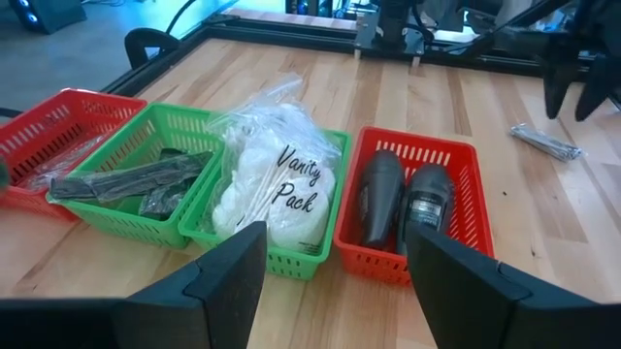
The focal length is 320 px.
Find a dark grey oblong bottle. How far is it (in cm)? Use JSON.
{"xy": [382, 183], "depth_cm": 28.9}
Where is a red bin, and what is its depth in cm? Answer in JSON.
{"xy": [372, 263], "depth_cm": 23.7}
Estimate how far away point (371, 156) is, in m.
0.33
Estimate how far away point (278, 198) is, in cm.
22.9
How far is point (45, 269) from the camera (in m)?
0.27
